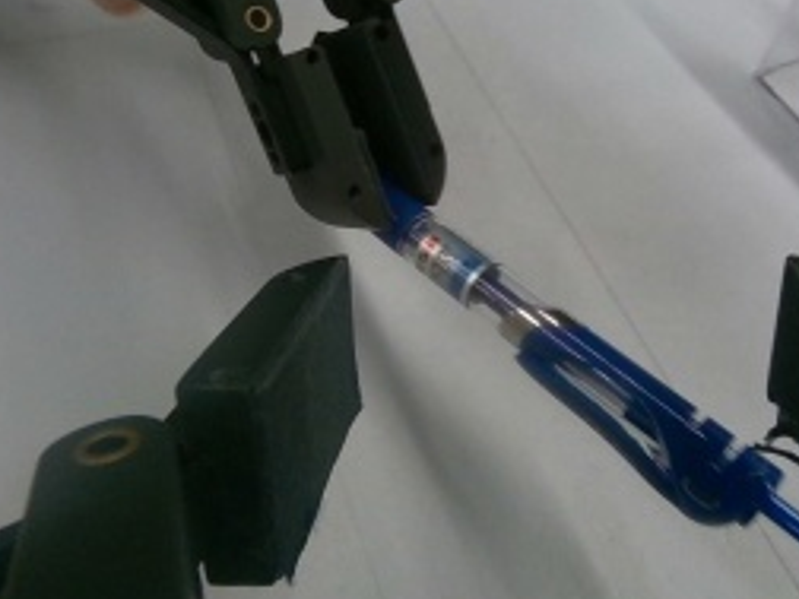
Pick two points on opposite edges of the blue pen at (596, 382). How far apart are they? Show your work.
Physical size ~ 1.3 cm
Edge pixels: (576, 410), (619, 351)
Size in the image = sqrt((619 - 576)**2 + (410 - 351)**2) = 73 px
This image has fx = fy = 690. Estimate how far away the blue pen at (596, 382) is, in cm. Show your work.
Distance from the camera = focal length * physical size / size in the image = 690 * 1.3 / 73 = 12.3 cm
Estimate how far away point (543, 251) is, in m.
0.215
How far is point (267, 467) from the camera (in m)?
0.068
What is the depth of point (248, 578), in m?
0.071
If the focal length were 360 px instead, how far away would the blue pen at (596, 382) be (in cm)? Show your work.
Distance from the camera = focal length * physical size / size in the image = 360 * 1.3 / 73 = 6.4 cm
